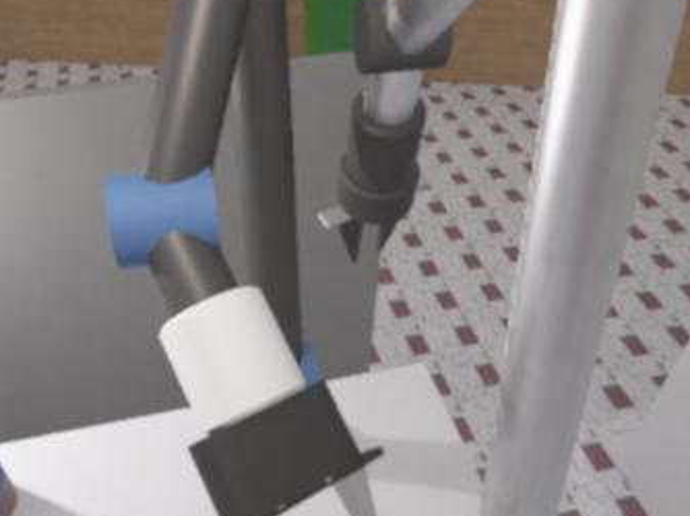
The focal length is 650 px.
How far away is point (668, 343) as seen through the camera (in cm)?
199.5

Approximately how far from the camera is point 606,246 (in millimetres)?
278

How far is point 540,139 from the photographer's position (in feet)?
0.91

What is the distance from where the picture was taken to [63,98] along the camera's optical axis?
28.17 inches

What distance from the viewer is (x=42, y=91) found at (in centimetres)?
71.3

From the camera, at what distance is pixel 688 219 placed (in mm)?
2454

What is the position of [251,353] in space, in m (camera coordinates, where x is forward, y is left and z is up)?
(0.382, 0.057, -0.057)

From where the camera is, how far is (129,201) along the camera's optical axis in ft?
1.30

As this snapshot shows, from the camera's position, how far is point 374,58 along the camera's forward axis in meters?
0.47

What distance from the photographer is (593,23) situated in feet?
0.78
